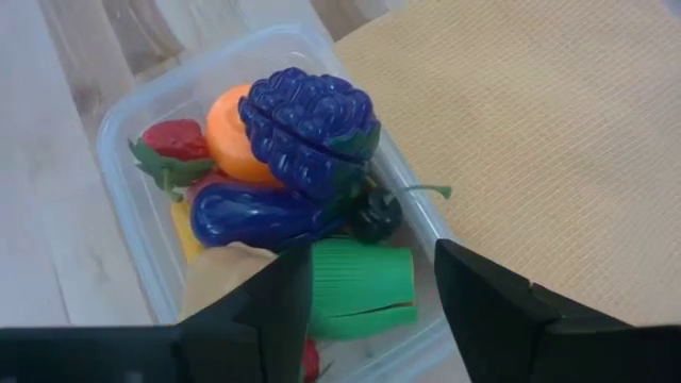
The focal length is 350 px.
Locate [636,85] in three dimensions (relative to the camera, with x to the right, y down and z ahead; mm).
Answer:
(150, -55, 174)

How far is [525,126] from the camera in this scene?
17.2cm

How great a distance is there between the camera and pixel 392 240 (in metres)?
0.161

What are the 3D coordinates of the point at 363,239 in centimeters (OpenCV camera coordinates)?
(1.0, 2.1, 15.7)

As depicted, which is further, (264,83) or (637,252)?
(637,252)

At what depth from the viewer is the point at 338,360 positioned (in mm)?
181

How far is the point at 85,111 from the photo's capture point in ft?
0.764

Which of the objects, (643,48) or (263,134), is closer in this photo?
(263,134)

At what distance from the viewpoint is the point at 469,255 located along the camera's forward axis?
91mm

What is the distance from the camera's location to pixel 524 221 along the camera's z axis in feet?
0.517

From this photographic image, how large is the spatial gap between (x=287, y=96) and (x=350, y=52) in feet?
0.310

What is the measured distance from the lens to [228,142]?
16.5 centimetres

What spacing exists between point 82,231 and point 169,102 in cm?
10.8

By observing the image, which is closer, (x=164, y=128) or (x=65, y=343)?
(x=65, y=343)

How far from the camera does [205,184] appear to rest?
0.164m

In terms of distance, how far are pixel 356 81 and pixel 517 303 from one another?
161mm

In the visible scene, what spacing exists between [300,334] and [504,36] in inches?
7.60
